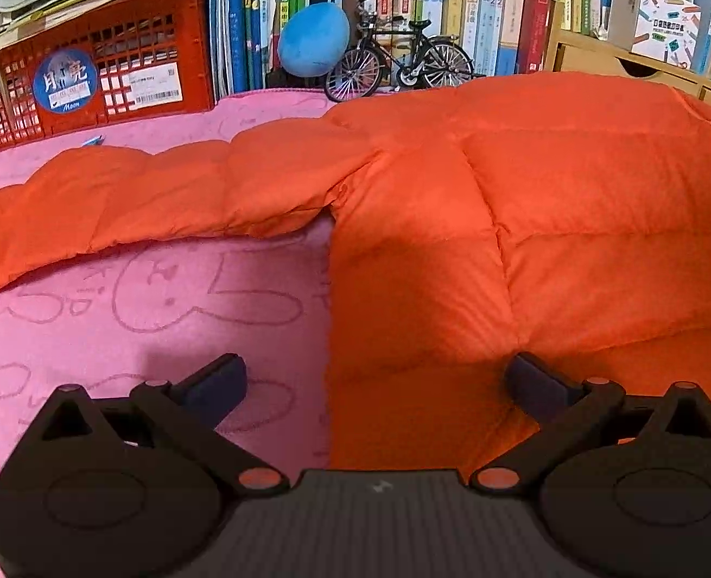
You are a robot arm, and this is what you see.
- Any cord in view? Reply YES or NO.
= NO
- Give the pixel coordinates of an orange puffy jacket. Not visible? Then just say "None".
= (572, 214)
